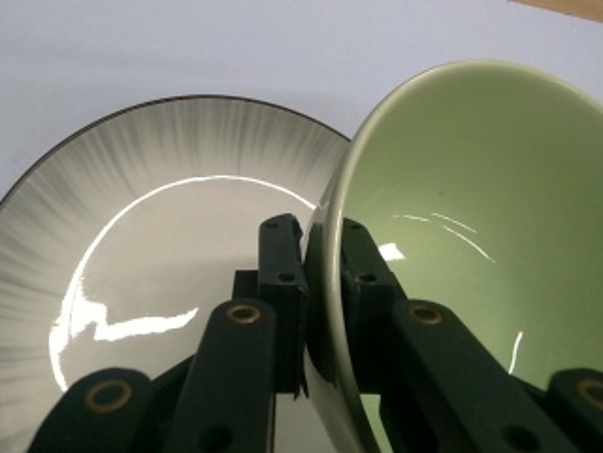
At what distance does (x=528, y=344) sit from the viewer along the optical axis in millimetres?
147

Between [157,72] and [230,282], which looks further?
[157,72]

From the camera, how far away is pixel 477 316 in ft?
0.498

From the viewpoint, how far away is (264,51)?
0.228 meters

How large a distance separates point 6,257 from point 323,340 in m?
0.102

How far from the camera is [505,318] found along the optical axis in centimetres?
15.1

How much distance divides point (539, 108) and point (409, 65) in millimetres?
192

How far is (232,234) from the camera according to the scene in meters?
0.172

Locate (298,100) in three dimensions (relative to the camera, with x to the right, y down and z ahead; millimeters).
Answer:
(-2, -69, 224)

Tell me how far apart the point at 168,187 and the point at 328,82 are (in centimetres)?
12.4

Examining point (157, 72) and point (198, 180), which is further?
point (157, 72)

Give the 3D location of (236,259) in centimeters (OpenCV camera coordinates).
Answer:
(-2.7, 1.4, 16.8)

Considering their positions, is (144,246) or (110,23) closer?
(144,246)

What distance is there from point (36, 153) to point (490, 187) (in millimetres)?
167

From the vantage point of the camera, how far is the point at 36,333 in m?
0.122

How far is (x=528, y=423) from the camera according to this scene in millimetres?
50

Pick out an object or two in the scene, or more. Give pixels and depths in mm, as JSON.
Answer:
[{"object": "plate", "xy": [142, 218], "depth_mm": 156}]

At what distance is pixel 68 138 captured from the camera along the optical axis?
0.432ft
